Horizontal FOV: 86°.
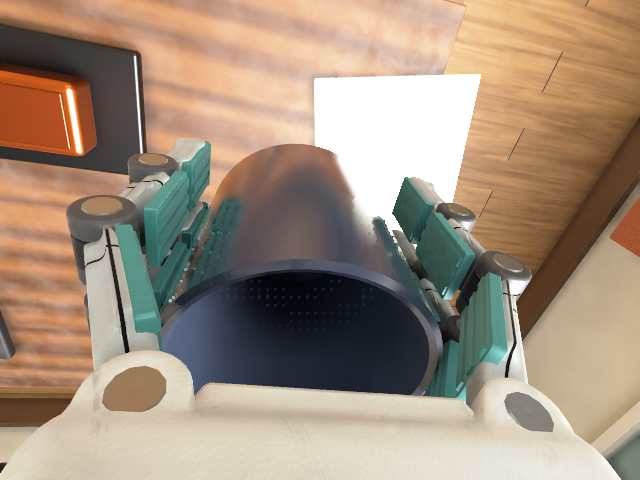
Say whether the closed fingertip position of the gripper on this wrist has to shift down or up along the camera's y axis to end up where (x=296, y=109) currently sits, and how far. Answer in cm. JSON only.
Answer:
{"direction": "up", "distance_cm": 16.3}

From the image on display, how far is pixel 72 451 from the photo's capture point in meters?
0.04

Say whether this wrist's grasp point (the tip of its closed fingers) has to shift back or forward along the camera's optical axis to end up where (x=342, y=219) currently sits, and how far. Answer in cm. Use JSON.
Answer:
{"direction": "back", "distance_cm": 4.5}

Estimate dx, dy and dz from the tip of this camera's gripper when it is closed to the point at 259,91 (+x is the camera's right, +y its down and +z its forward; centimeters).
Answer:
(-6.9, -17.9, 28.1)

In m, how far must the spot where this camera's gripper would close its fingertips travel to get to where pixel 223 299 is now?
0.05

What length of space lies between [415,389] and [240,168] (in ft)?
0.36

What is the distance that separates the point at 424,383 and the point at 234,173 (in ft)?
0.36

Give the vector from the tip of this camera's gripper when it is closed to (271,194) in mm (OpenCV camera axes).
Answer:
(-9, -8, -35)

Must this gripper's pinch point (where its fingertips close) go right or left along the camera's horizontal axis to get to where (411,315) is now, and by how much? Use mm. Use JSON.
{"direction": "right", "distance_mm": 39}

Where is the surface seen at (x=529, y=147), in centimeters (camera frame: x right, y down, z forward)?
(82.4, -36.4, 135.0)

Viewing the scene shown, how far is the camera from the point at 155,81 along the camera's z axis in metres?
0.41

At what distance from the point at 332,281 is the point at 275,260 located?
0.381 ft

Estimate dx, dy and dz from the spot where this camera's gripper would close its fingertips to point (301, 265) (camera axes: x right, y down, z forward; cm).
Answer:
(0.3, 1.4, -6.7)

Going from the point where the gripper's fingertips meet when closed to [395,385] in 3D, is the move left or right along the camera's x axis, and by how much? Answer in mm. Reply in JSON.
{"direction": "right", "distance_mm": 35}

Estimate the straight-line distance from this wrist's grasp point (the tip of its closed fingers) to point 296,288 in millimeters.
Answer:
61

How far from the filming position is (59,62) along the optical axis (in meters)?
0.37

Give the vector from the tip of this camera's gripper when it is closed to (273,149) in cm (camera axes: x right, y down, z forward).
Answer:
(-1.4, -3.3, 0.5)

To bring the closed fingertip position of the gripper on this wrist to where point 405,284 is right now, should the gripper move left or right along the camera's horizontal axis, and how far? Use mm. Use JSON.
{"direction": "right", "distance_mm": 30}

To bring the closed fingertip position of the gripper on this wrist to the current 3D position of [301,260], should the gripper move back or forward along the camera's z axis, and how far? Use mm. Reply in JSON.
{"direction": "back", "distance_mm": 67}

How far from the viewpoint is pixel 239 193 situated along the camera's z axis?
0.403 ft
